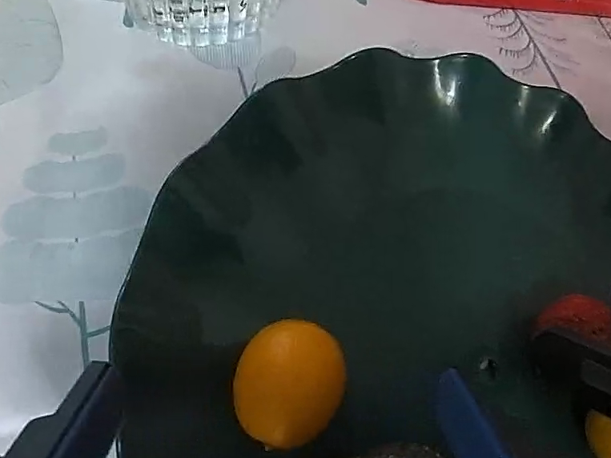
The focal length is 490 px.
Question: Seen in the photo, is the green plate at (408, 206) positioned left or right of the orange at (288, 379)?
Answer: right

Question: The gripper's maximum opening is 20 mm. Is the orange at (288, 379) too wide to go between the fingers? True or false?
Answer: true

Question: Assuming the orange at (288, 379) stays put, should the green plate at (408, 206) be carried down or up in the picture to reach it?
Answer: down

